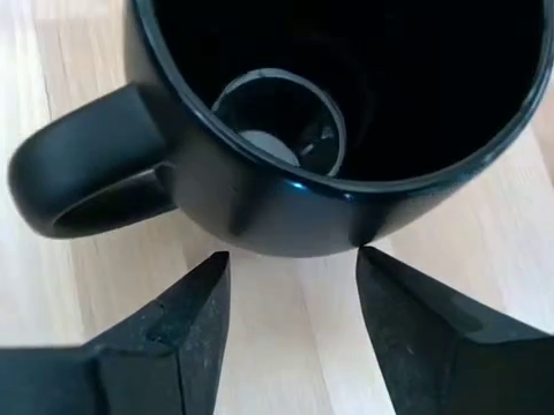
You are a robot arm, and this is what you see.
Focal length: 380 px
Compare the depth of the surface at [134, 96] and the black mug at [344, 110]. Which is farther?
The black mug at [344, 110]
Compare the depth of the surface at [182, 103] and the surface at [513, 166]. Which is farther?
The surface at [513, 166]
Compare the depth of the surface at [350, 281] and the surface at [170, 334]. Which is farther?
The surface at [350, 281]
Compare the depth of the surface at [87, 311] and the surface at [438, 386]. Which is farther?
The surface at [87, 311]
